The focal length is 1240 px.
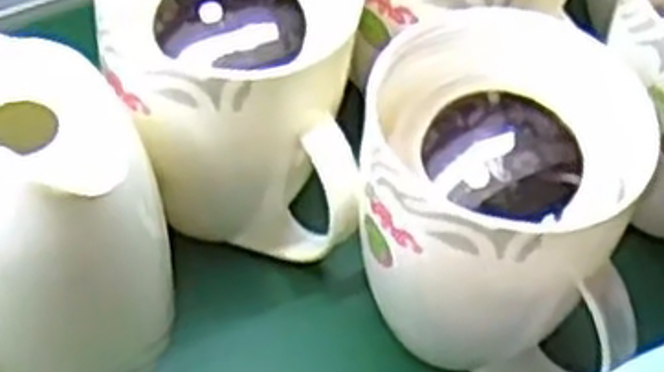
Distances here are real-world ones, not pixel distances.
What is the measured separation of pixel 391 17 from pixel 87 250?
0.806ft

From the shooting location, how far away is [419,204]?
61.9cm

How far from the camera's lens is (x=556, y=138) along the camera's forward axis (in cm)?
67.7

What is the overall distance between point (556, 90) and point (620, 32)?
0.254 ft

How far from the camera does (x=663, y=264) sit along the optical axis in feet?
2.735

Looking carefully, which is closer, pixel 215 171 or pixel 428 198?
pixel 428 198

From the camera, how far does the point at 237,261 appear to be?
81.7cm

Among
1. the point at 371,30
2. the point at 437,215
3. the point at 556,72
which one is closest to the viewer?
the point at 437,215

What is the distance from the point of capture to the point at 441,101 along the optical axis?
0.684m

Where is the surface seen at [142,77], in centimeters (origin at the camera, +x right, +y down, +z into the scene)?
(-10.5, -6.0, 68.8)

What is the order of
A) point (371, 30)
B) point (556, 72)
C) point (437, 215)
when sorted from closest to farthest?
point (437, 215) → point (556, 72) → point (371, 30)

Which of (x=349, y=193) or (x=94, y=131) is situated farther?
(x=349, y=193)

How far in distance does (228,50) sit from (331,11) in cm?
6.7

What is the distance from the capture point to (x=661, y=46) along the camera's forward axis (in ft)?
2.291

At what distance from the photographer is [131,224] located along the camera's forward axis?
2.189 ft

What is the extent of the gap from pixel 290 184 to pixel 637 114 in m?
0.230

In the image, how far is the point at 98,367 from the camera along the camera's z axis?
71.1 cm

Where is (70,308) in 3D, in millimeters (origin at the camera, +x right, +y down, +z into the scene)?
(-139, 65, 668)

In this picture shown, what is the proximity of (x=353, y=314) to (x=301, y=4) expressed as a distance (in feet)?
0.656

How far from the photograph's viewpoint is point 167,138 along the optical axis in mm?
693

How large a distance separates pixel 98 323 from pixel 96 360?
0.029m

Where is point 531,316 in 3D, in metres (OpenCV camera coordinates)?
(0.108, 0.070, 0.676)
